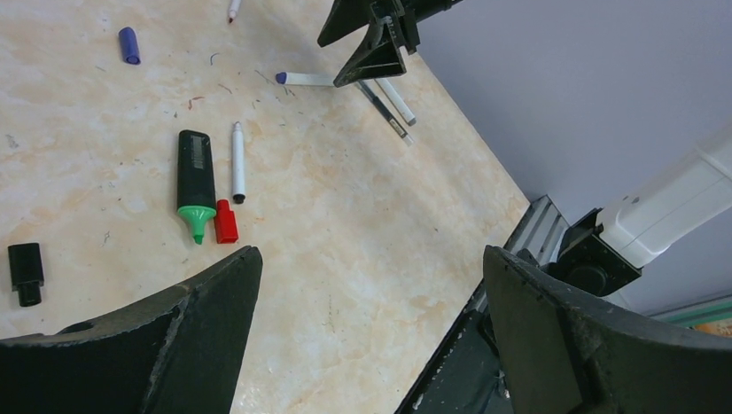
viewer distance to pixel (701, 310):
639 mm
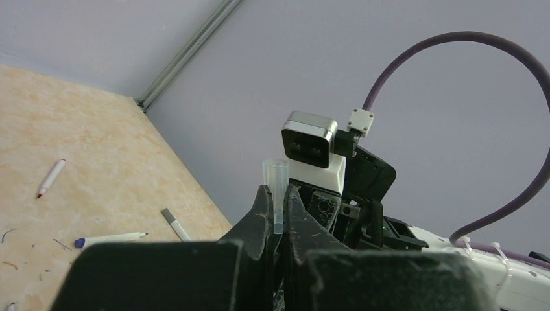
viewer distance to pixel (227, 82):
783 mm
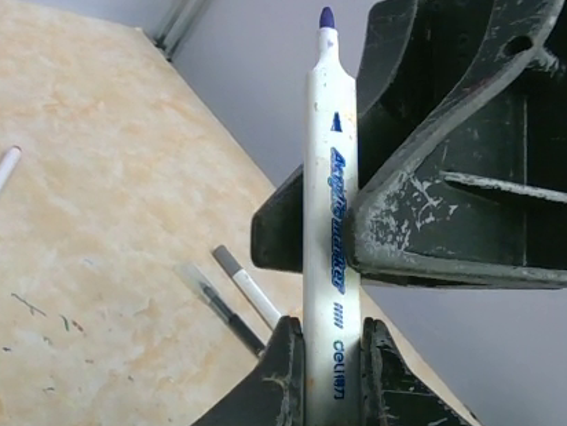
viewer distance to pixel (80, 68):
648 mm
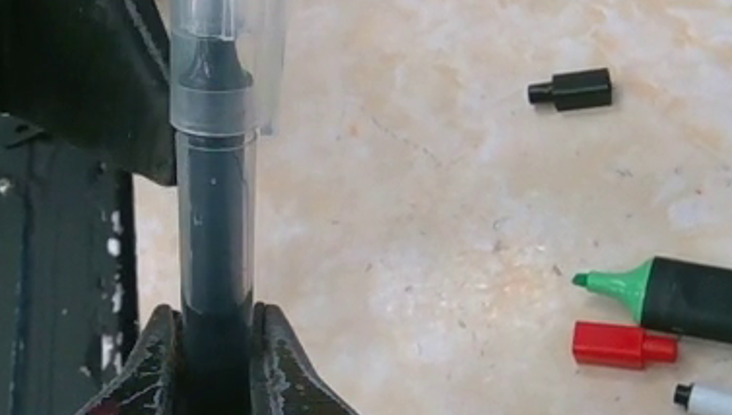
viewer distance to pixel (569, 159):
368 mm
